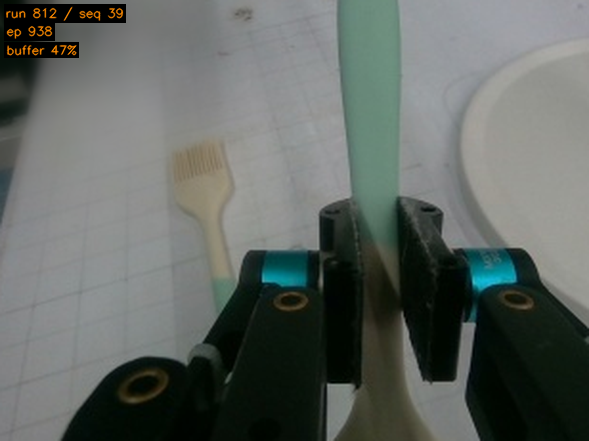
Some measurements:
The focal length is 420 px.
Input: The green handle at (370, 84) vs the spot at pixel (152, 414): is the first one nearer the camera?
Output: no
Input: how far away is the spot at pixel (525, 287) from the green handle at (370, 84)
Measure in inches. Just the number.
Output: 2.1
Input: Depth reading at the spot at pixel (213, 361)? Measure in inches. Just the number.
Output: 2.5
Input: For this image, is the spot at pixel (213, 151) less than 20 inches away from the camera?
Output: yes
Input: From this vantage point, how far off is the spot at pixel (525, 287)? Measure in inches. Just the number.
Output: 2.7
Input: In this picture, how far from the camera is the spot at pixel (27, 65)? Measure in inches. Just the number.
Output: 15.5
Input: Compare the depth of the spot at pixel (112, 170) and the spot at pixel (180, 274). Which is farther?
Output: spot at pixel (112, 170)
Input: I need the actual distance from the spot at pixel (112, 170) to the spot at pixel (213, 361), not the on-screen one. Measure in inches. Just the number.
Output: 9.2
